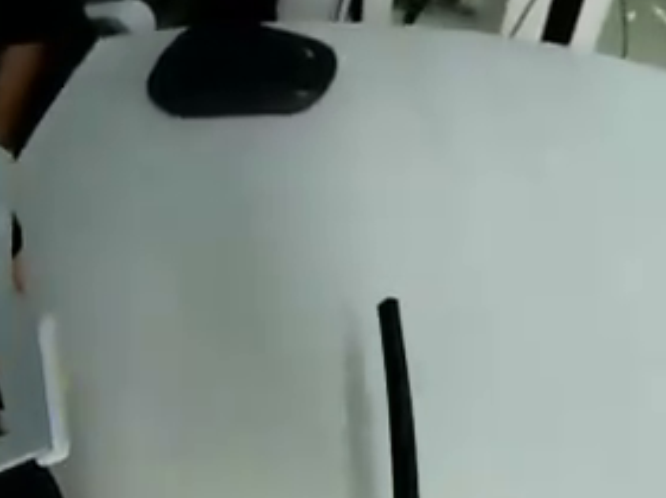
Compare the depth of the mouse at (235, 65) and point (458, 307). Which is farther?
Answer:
the mouse at (235, 65)
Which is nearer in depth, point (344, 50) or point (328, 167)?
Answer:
point (328, 167)
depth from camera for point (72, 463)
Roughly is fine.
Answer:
about 134 millimetres
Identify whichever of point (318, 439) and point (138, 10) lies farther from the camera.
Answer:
point (138, 10)
